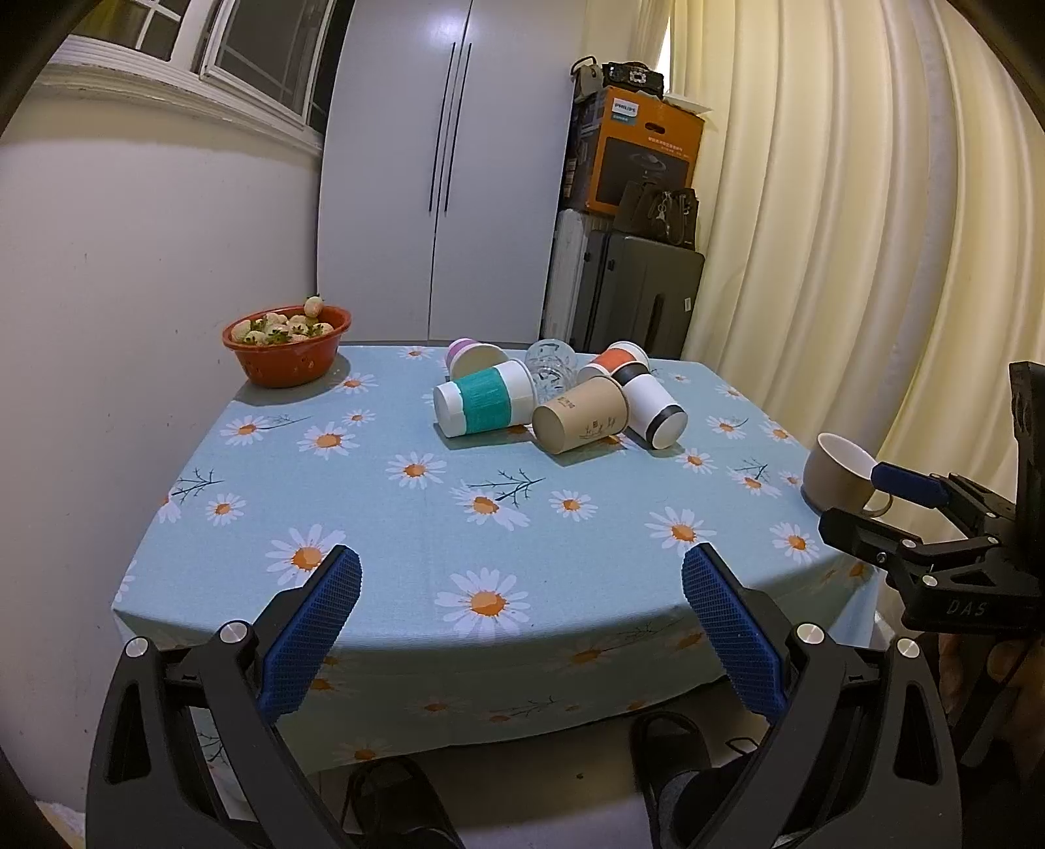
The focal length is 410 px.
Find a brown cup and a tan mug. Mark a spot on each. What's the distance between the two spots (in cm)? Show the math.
Brown cup: at (586, 414), depth: about 39.6 cm
Tan mug: at (836, 479), depth: about 34.0 cm
Gap in the image plane: about 28.5 cm
Depth gap = 39.6 - 34.0 = 5.6 cm
Distance = sqrt(gap in the image plane^2 + depth gap^2) = sqrt(28.5^2 + 5.6^2) = 29.0 cm
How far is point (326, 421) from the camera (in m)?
0.406
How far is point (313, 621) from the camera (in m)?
0.078
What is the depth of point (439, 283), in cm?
160.1
